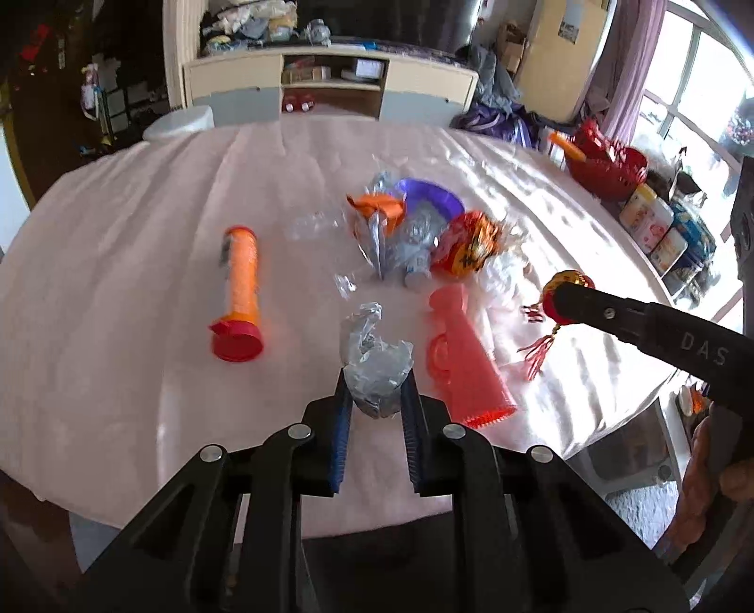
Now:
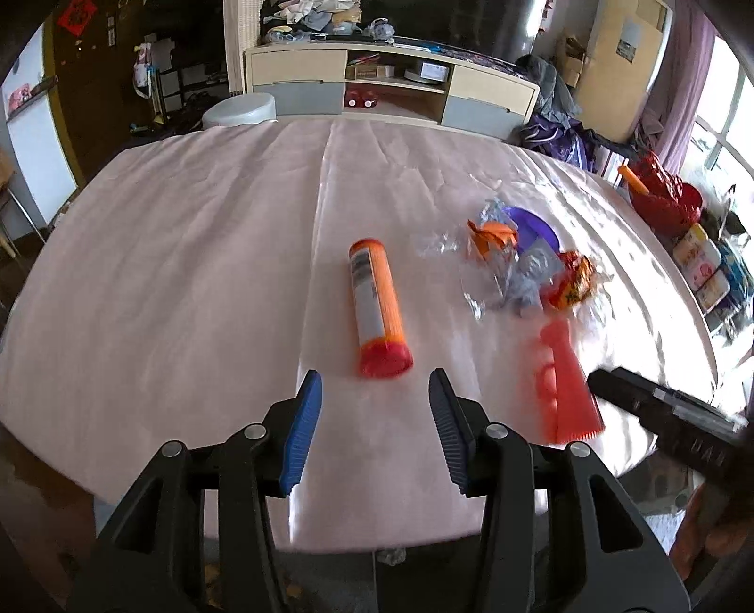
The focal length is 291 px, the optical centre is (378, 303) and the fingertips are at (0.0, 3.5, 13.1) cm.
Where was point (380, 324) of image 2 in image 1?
[228, 306]
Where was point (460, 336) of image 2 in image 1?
[327, 314]
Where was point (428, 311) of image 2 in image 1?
[296, 292]
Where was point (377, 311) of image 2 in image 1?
[227, 293]
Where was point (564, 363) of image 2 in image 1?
[456, 335]
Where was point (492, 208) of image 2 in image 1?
[377, 180]
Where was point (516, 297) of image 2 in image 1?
[399, 267]
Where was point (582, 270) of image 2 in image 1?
[479, 230]
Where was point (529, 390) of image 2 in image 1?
[415, 368]
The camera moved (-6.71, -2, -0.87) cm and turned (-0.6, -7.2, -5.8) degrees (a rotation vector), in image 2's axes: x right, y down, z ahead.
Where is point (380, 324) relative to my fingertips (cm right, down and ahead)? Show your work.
In image 1: (228, 306)
Lens distortion: too large to triangulate
Depth by eye ≈ 16.5 cm
Right of the camera = (x - centre x) · depth / focal length = (380 - 378) · 16.5 / 291 = 0.1 cm
Down from the camera = (y - centre y) · depth / focal length = (324 - 303) · 16.5 / 291 = 1.2 cm
Offset = (right, down, depth) - fingertips = (0.1, 1.2, 16.5) - (0.0, 3.5, 13.1) = (0.1, -2.3, 3.4) cm
Would the fingertips close on that exact spot? no
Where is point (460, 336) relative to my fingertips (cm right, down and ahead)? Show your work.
In image 1: (327, 314)
Lens distortion: small
With the camera's turn undone = (327, 314) rotated by (0.6, 7.2, 5.8) degrees = (363, 308)
Disparity in x = 363 - 460 = -97 px
Pixels from centre = 363 - 378 = -15 px
Depth = (focal length · move right - pixels from centre · move ahead) / disparity = (291 · (-6.71) - (-15) · (-0.87)) / (-97) = (-1952.61 - 13.05) / (-97) = -1965.66 / (-97) = 20.3 cm
Right of the camera ≈ 5.9 cm
Down from the camera ≈ 2.4 cm
Offset = (right, down, depth) - fingertips = (5.9, 2.4, 20.3) - (0.0, 3.5, 13.1) = (5.9, -1.1, 7.2) cm
Would the fingertips close on that exact spot? no
